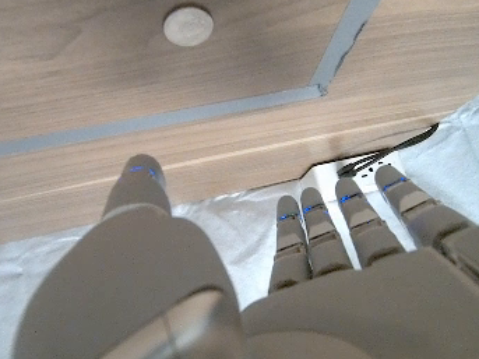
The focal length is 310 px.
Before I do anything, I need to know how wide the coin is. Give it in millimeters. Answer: 23 mm
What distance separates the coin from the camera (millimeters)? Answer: 147 mm
